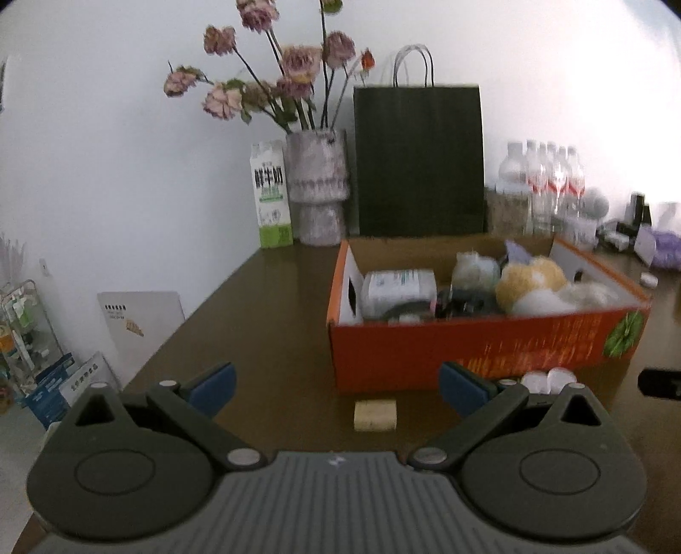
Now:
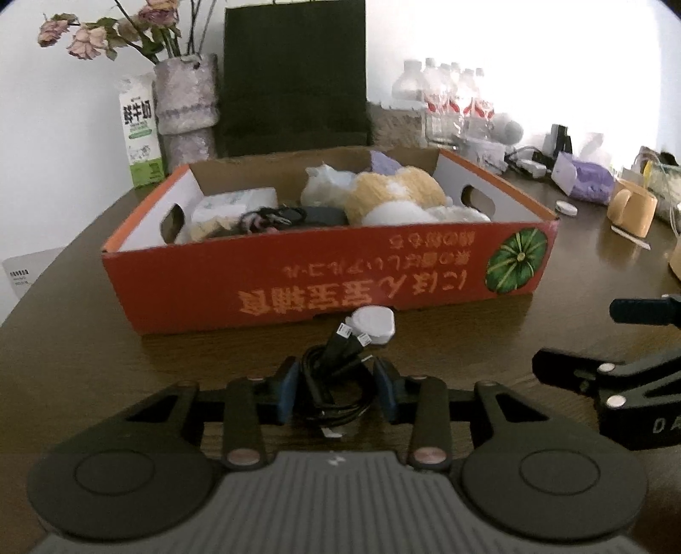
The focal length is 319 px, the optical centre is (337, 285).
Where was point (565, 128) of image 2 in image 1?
[642, 198]
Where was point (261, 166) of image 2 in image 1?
[412, 248]
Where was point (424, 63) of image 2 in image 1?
[525, 144]
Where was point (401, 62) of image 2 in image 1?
[504, 143]
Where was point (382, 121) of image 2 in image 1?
[496, 204]
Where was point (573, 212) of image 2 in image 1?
[655, 283]
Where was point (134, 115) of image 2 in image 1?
[266, 180]
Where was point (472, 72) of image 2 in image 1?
[565, 151]
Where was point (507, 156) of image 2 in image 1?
[597, 231]
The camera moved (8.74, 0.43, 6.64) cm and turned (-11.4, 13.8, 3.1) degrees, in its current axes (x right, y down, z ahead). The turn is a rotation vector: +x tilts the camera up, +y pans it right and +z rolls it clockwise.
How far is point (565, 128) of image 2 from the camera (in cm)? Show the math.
Match in image 1: (642, 198)
Lens distortion: too large to triangulate
Depth by eye ≈ 62.3 cm
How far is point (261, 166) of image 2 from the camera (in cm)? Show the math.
Match in image 1: (412, 248)
Lens distortion: too large to triangulate
Depth by eye ≈ 36.0 cm
